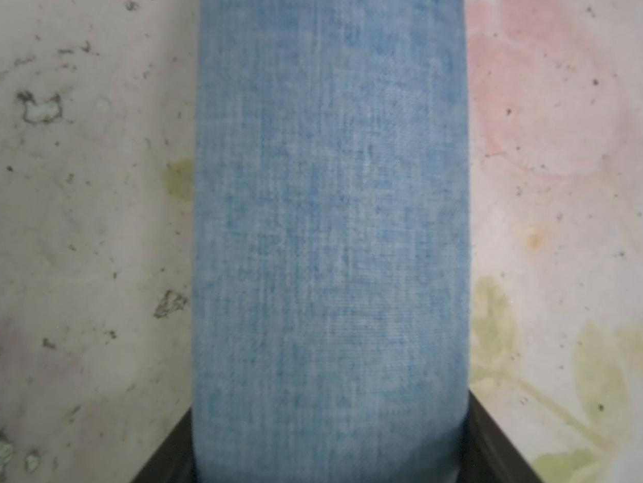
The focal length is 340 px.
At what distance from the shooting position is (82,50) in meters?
0.10

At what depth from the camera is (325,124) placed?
2.60 inches

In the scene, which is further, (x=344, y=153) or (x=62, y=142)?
(x=62, y=142)

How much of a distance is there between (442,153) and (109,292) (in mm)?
96

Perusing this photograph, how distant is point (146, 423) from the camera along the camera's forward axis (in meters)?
0.10

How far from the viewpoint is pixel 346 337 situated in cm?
6.9

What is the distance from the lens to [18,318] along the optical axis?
0.330 feet

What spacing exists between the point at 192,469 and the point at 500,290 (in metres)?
0.09

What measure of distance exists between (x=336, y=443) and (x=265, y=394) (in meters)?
0.02

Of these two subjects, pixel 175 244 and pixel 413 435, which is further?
pixel 175 244

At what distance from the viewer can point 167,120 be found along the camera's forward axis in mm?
101

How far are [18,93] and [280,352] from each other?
103 millimetres

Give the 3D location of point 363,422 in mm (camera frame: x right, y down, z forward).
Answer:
(8, 32, 70)

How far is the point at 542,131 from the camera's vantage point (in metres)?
0.11

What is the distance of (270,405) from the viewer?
6.9 centimetres

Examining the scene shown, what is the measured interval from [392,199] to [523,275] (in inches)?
2.60

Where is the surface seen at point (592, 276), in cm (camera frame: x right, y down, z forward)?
(8.8, 1.0, 11.0)

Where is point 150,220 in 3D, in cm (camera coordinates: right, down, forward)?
(-4.9, -0.6, 10.2)

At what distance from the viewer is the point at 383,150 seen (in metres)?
0.07

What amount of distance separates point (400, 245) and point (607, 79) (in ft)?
0.34

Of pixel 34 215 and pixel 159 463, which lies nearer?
pixel 159 463
